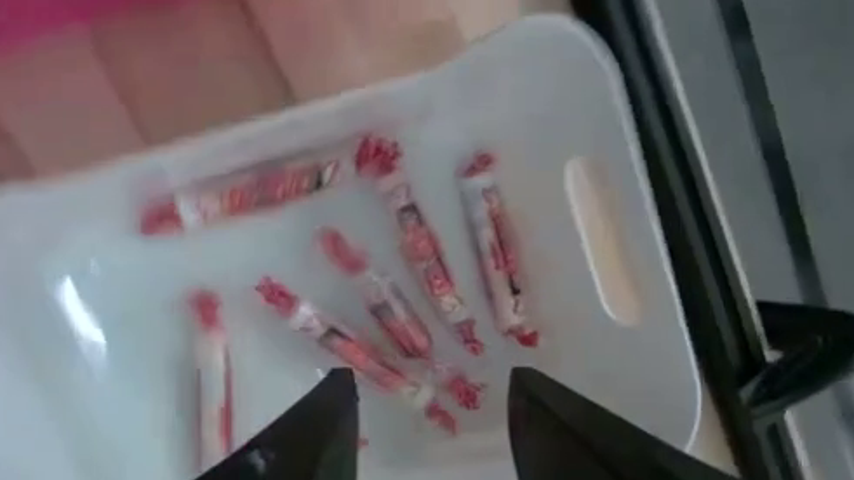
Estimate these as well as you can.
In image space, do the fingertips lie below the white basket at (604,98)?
yes
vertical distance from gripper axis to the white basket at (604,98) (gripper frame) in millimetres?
up: 54 mm
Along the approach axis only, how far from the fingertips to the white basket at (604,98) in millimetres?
~75 mm
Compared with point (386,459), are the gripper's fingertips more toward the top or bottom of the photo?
top
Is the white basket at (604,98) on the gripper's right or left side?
right
